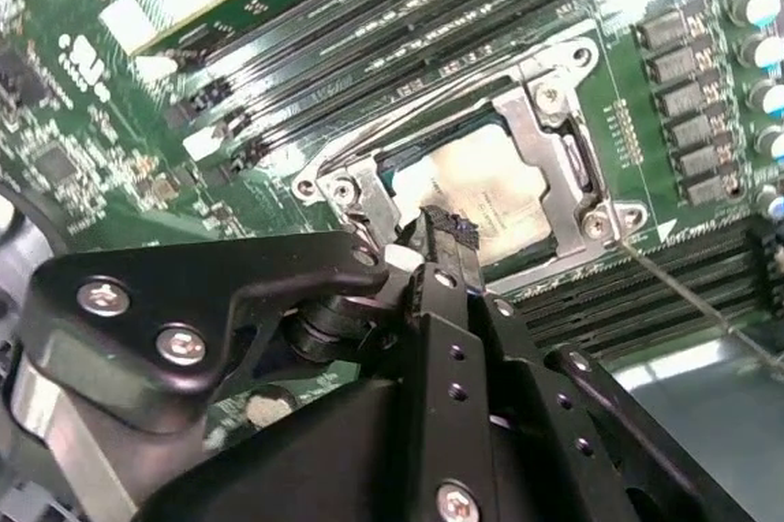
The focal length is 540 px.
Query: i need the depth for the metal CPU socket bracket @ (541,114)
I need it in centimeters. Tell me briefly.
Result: Close to 16.3 centimeters.
